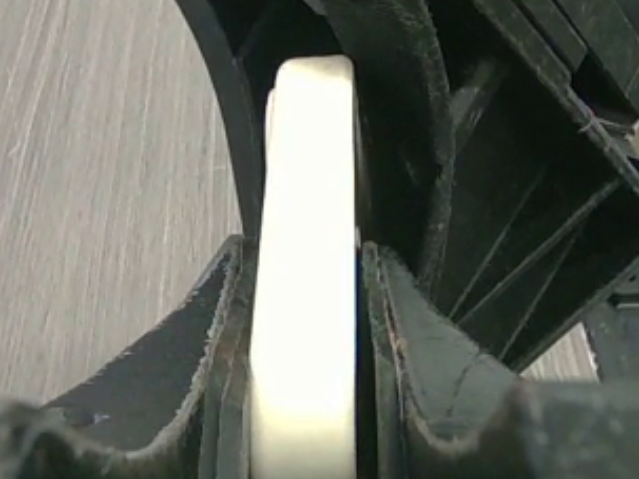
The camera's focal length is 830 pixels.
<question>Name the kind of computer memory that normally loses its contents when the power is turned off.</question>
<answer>RAM (volatile memory)</answer>
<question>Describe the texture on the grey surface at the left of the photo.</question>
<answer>Fine brushed streaks</answer>
<question>depth from camera for the point at 302,283
(Unit: inches) Number only.</question>
<answer>3.9</answer>
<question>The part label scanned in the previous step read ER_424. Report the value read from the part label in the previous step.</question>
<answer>The part label read ER_424.</answer>
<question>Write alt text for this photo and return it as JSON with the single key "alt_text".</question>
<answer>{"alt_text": "A pale, narrow object held upright between two dark gripper fingers, with black parts behind it and a streaked grey surface."}</answer>
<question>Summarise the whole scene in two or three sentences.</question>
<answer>Two dark, worn gripper fingers hold a bright, pale object seen along its narrow side. Black parts with ridges fill much of the area behind it. A grey, streaked surface is visible to the left.</answer>
<question>Depth comparison between the spot at pixel 414,349 and the spot at pixel 513,298: which is farther?</question>
<answer>spot at pixel 513,298</answer>
